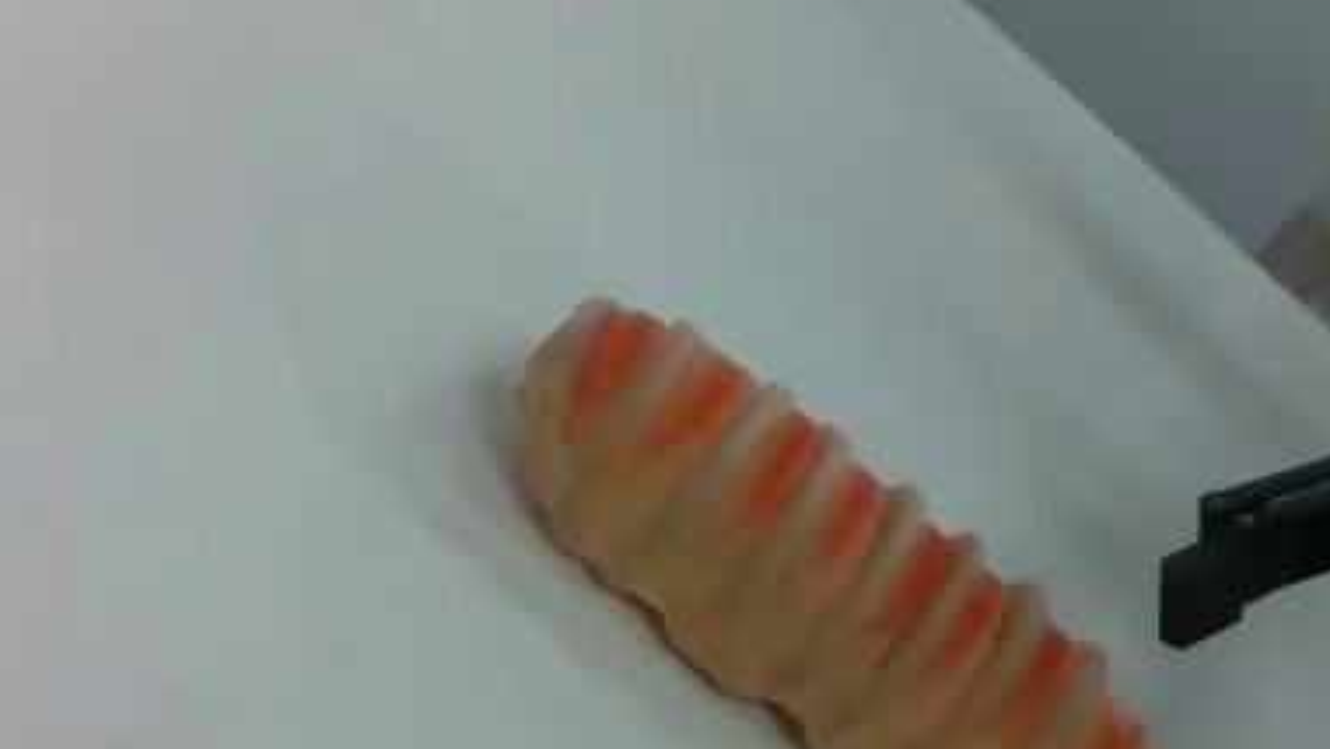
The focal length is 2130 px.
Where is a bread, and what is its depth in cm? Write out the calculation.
Location: (838, 589)
Edge pixels: (743, 698), (907, 488)
Size in pixels = √((907 - 743)² + (698 - 488)²) = 266 px
Actual size ≈ 5.1 cm
Depth = focal length × actual size / size in pixels = 2130 × 5.1 / 266 = 40.8 cm
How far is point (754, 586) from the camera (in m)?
0.373
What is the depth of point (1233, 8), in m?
0.824
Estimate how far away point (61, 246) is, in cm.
36.1
